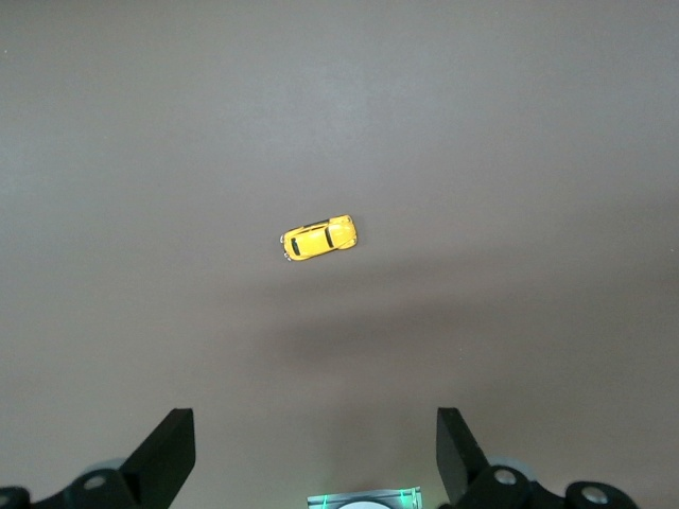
the car grasp width ... 4 centimetres
the car tip-to-tip length ... 11 centimetres
